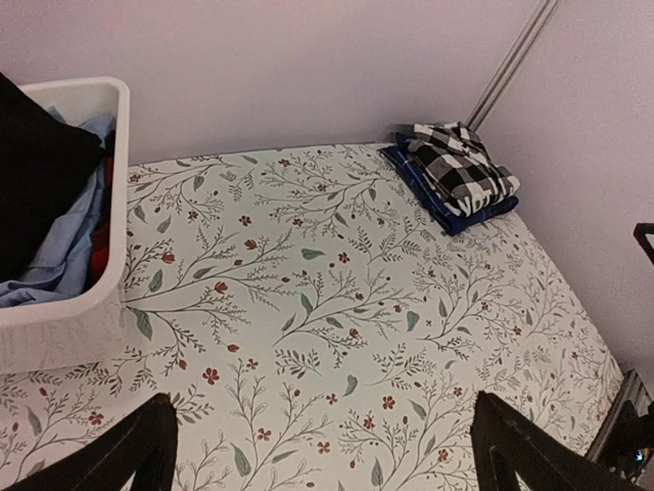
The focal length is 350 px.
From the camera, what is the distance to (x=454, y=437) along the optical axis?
14.01 inches

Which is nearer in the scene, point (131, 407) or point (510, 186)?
point (131, 407)

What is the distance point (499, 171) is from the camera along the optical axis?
0.64 m

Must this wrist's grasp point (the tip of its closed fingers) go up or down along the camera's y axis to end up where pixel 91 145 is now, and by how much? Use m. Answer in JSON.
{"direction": "up", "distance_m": 0.135}

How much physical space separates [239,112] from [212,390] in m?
0.39

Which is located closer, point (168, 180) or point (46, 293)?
point (46, 293)

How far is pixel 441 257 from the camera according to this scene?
1.769ft

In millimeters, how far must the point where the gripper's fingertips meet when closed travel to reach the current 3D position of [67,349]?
238

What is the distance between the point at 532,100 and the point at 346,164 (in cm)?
49.0

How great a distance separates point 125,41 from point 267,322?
374 millimetres

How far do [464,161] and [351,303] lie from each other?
373 millimetres

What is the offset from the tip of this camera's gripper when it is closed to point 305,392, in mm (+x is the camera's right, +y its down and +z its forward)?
(-20, 107, 250)

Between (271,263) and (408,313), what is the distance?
19.2 cm

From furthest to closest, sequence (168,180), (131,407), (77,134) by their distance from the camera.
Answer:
(168,180)
(131,407)
(77,134)

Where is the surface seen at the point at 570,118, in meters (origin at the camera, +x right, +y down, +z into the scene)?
(0.541, -0.268, 0.599)

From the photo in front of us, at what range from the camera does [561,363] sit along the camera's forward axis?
0.48 m

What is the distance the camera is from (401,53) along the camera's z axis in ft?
1.77

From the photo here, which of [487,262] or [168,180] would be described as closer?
[168,180]

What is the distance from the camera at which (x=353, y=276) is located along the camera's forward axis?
458 mm

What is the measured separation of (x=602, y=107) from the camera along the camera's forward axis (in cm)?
52.8

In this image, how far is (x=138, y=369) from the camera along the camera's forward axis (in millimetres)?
299

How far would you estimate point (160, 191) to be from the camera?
44.0 cm

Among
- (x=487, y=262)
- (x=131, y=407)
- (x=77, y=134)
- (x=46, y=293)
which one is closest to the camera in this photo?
(x=46, y=293)

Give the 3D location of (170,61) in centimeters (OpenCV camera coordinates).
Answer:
(-19.5, -22.7, 37.4)

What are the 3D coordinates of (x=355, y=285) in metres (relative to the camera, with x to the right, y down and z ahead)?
(0.041, 0.059, 0.451)

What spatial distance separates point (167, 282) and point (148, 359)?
93 millimetres

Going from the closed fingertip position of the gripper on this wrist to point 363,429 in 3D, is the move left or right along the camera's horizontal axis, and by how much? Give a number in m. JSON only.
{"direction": "right", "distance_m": 0.042}
